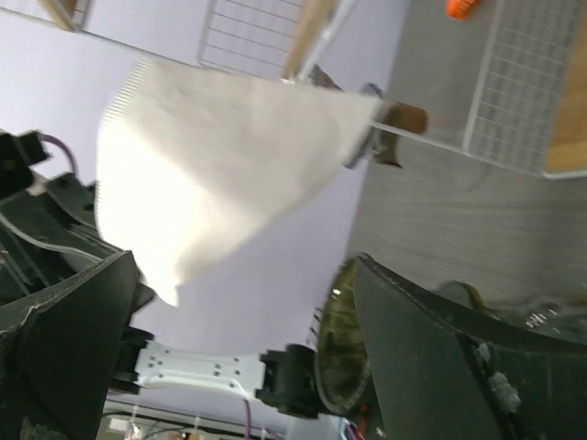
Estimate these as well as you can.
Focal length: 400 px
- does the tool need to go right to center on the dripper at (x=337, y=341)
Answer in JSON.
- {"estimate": true}
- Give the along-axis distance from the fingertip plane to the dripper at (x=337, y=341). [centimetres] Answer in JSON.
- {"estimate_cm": 4.0}
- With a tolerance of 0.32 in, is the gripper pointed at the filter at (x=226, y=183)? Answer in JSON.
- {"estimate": false}
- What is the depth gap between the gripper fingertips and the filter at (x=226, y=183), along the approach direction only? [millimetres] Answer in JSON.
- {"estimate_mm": 25}
